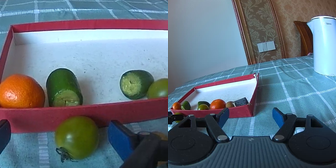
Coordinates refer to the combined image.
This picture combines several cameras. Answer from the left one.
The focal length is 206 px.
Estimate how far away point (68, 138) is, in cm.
14.4
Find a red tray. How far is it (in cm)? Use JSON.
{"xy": [122, 112], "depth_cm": 17.1}
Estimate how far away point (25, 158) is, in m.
0.157
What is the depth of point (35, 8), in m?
0.500
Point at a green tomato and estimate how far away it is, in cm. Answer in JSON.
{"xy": [77, 137], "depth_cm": 14.3}
